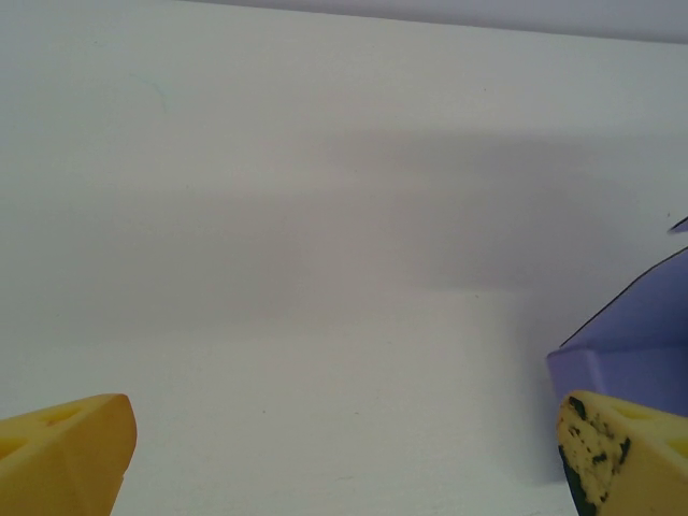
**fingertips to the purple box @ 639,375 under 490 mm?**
Yes.

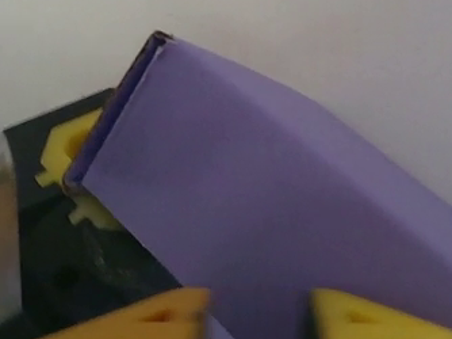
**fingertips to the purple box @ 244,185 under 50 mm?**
Yes.

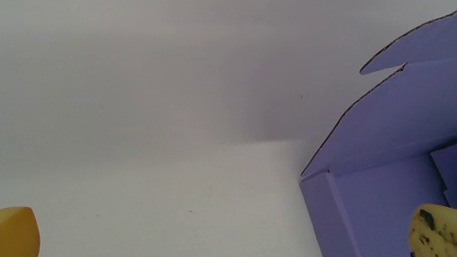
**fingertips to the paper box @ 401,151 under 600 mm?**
Yes.

